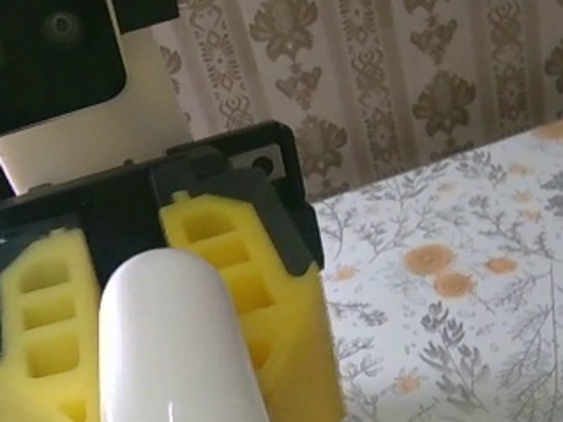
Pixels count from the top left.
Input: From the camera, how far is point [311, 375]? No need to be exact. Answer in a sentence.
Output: I'd say 0.12 m.
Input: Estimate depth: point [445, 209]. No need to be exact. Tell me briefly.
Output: Approximately 0.64 m.
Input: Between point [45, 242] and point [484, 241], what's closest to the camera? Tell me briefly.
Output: Point [45, 242], I think.
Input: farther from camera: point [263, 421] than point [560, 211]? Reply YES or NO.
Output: NO
